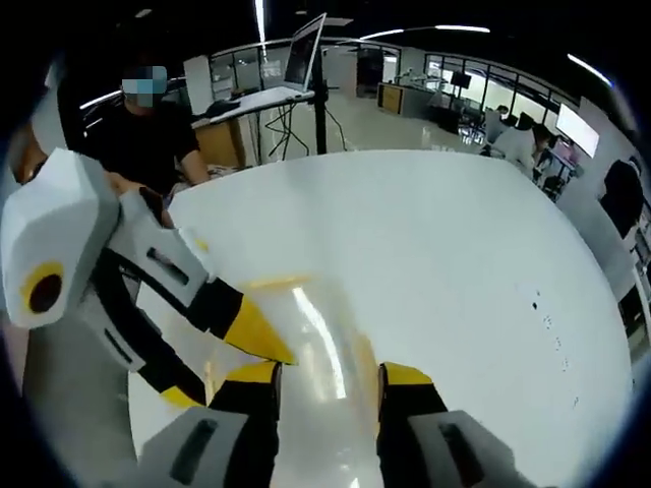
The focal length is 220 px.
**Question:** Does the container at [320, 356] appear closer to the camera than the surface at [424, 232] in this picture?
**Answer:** Yes

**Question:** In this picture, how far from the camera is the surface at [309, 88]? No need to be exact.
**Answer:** Its depth is about 40 cm.

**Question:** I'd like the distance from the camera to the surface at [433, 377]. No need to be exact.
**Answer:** Approximately 17 cm.

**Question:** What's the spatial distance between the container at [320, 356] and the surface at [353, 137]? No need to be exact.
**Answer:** Close to 261 cm.

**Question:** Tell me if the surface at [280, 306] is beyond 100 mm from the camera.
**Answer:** Yes

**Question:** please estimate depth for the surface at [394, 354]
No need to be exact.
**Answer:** Approximately 19 cm.

